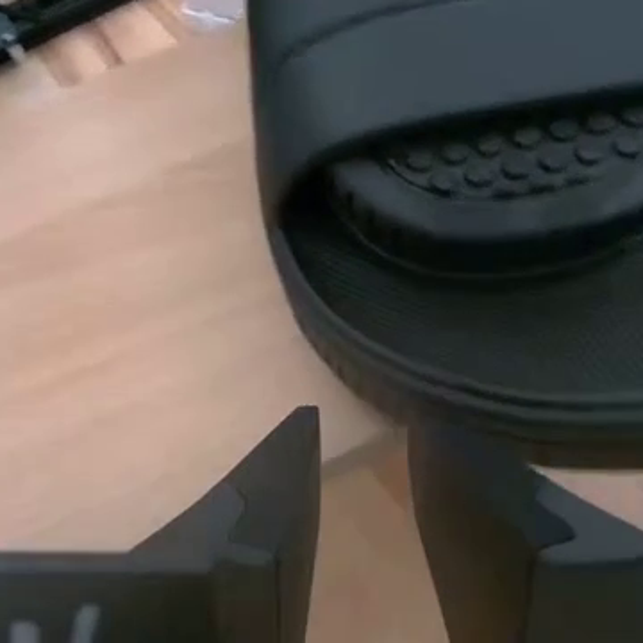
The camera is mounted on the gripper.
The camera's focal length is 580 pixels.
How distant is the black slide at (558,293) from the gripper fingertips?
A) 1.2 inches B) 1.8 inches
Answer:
B
